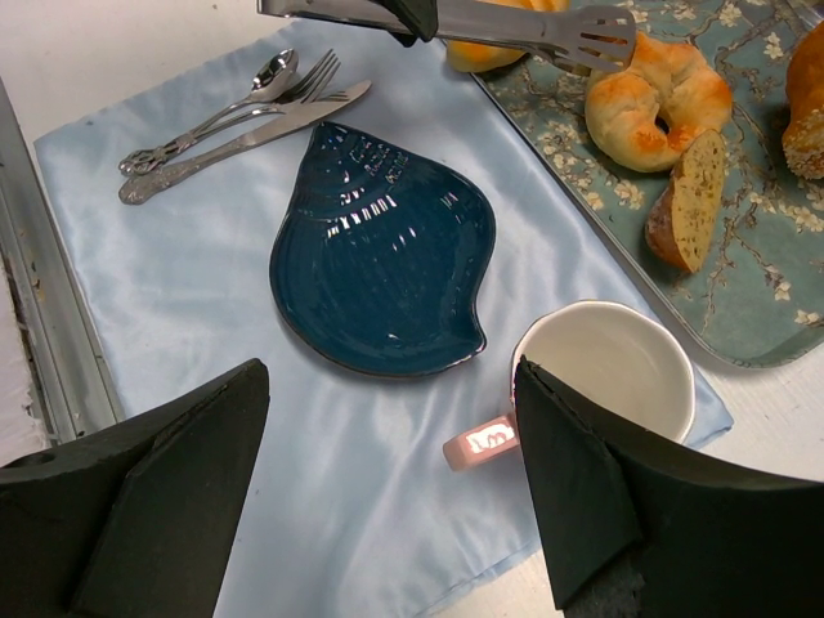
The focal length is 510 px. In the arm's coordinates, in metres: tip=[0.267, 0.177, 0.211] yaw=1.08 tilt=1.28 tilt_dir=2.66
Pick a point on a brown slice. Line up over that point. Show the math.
Brown slice: at (683, 218)
Spot straight below the gripper: (413, 453)
Error right in the image ≈ 0.177 m
Error up in the image ≈ 0.142 m
Image right, in the arm's axes = (cos(yaw), sin(yaw)) = (cos(1.08), sin(1.08)) = (0.471, 0.882)
Image up, in the arm's axes = (-sin(yaw), cos(yaw)) = (-0.882, 0.471)
Move = error right * image right + error up * image up = 0.177 * (0.471, 0.882) + 0.142 * (-0.882, 0.471) = (-0.042, 0.223) m
Goal = tip + move = (0.267, 0.177) + (-0.042, 0.223) = (0.225, 0.400) m
Distance to move = sqrt((-0.042)^2 + 0.223^2) = 0.227 m
Lined up already (within 0.02 m)? 0.227 >= 0.02, so no
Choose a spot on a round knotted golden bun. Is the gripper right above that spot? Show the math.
Round knotted golden bun: at (667, 84)
Spot straight below the gripper: (413, 453)
Error right in the image ≈ 0.188 m
Error up in the image ≈ 0.257 m
Image right, in the arm's axes = (cos(yaw), sin(yaw)) = (cos(1.08), sin(1.08)) = (0.471, 0.882)
Image up, in the arm's axes = (-sin(yaw), cos(yaw)) = (-0.882, 0.471)
Move = error right * image right + error up * image up = 0.188 * (0.471, 0.882) + 0.257 * (-0.882, 0.471) = (-0.138, 0.287) m
Goal = tip + move = (0.267, 0.177) + (-0.138, 0.287) = (0.129, 0.464) m
Distance to move = sqrt((-0.138)^2 + 0.287^2) = 0.318 m
Lined up (within 0.02 m)? 0.318 >= 0.02, so no
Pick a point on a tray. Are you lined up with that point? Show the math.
Tray: at (751, 308)
Spot straight below the gripper: (413, 453)
Error right in the image ≈ 0.235 m
Error up in the image ≈ 0.096 m
Image right, in the arm's axes = (cos(yaw), sin(yaw)) = (cos(1.08), sin(1.08)) = (0.471, 0.882)
Image up, in the arm's axes = (-sin(yaw), cos(yaw)) = (-0.882, 0.471)
Move = error right * image right + error up * image up = 0.235 * (0.471, 0.882) + 0.096 * (-0.882, 0.471) = (0.026, 0.252) m
Goal = tip + move = (0.267, 0.177) + (0.026, 0.252) = (0.293, 0.429) m
Distance to move = sqrt(0.026^2 + 0.252^2) = 0.253 m
Lined up (within 0.02 m)? 0.253 >= 0.02, so no
